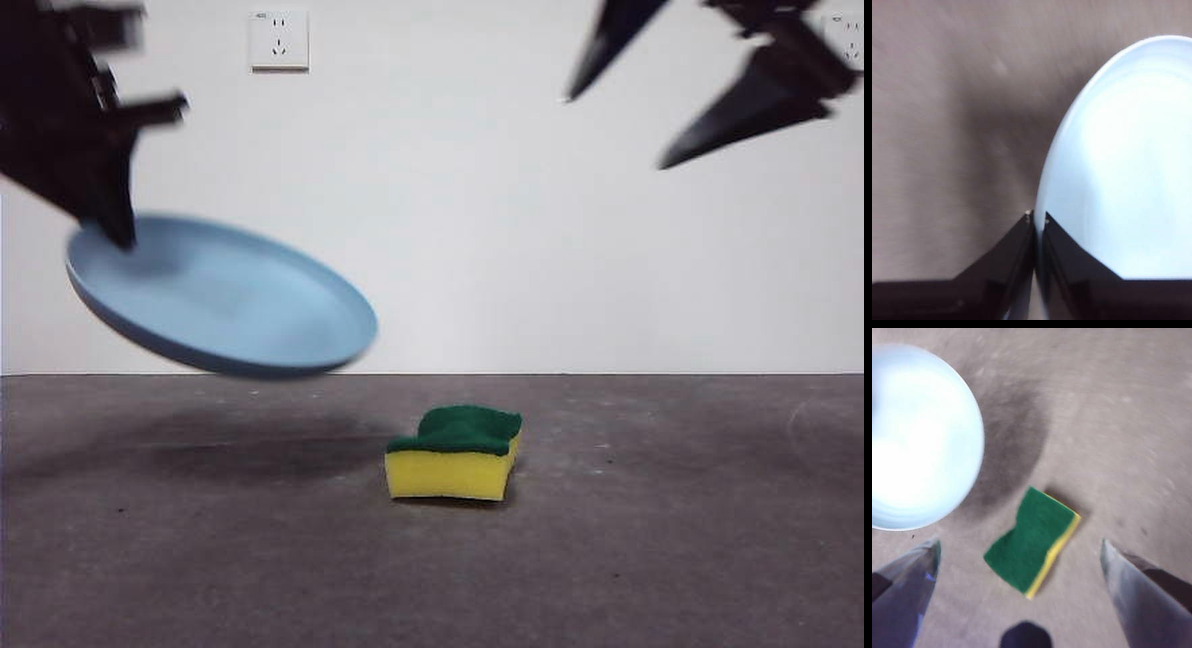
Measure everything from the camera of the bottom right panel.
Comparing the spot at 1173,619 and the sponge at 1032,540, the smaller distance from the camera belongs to the spot at 1173,619.
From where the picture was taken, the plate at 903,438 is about three hundred thirteen millimetres away.
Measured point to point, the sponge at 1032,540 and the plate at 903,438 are one hundred seventy-three millimetres apart.
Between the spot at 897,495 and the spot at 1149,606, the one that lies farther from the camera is the spot at 897,495.
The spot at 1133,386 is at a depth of three hundred seventy-seven millimetres.
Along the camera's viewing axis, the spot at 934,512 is two hundred ninety-three millimetres out.
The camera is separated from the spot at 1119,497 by three hundred twenty-nine millimetres.
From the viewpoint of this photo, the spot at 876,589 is eighty-three millimetres away.
